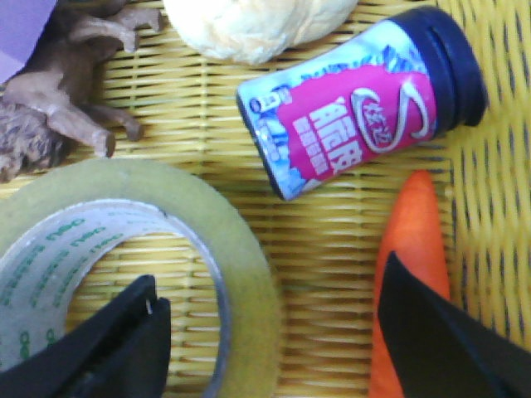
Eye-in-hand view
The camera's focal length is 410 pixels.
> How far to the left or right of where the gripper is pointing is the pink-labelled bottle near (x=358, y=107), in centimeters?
right 3.0 centimeters
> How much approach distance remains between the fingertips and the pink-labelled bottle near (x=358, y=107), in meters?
0.046 meters
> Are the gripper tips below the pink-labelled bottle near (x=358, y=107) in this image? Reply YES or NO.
YES
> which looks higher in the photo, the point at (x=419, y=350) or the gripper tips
the gripper tips
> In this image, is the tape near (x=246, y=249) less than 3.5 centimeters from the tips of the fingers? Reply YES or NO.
YES
